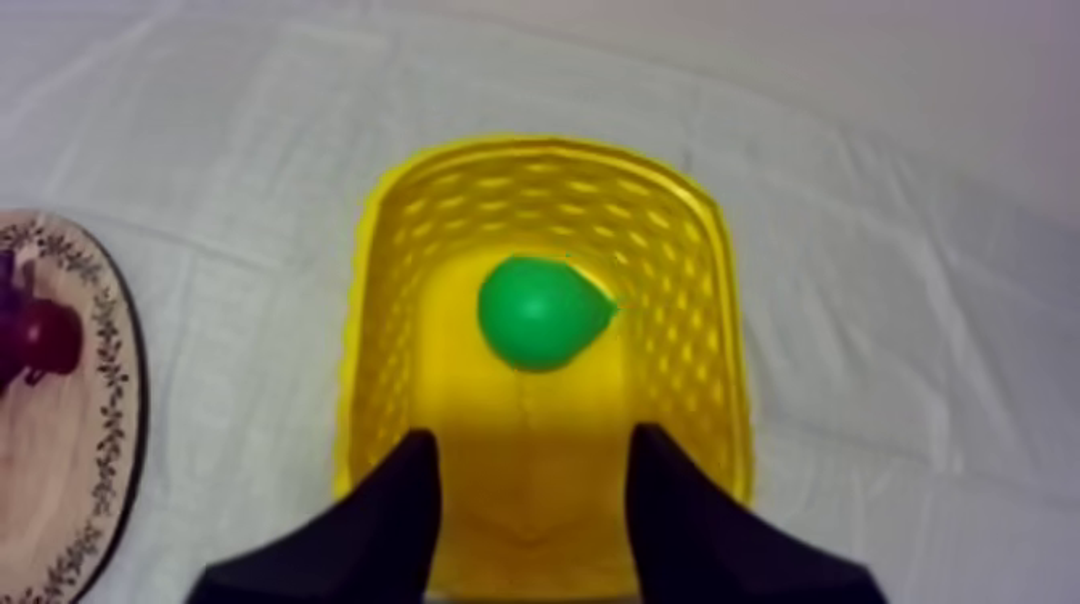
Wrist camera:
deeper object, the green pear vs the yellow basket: The green pear.
